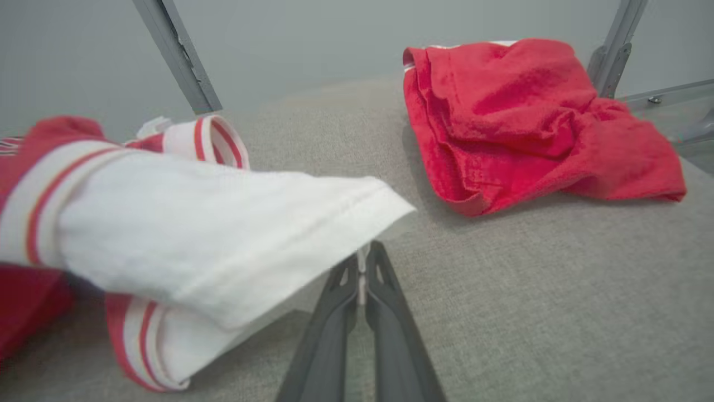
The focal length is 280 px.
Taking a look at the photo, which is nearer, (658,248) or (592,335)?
(592,335)

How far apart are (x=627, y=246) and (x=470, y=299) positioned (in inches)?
3.39

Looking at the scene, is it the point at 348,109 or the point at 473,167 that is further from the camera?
the point at 348,109

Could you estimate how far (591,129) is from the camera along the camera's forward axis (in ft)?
0.477

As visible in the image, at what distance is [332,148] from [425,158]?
0.296ft

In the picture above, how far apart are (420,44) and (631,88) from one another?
0.655m

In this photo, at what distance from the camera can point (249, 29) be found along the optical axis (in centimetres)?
53.8

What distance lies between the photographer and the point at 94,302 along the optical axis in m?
0.141

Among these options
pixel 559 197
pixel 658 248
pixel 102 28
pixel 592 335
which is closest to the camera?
pixel 592 335

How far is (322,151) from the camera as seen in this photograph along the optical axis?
21.7 centimetres

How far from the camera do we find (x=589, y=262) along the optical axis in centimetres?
12.8

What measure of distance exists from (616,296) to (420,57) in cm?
18.4

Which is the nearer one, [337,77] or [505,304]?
[505,304]

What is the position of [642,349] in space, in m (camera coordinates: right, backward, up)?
(0.112, -0.101, -0.049)

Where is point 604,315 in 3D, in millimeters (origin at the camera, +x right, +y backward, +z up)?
(104, -111, -39)

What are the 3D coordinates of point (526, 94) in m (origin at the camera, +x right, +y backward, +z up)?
(0.112, -0.178, 0.085)

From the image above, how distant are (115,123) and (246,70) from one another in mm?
328

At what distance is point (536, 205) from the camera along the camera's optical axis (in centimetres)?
15.5

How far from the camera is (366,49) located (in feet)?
1.963

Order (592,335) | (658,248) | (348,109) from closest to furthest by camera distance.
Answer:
(592,335) → (658,248) → (348,109)

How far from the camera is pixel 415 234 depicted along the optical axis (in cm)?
15.0

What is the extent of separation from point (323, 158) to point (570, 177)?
0.155 meters

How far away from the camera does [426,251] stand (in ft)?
0.467
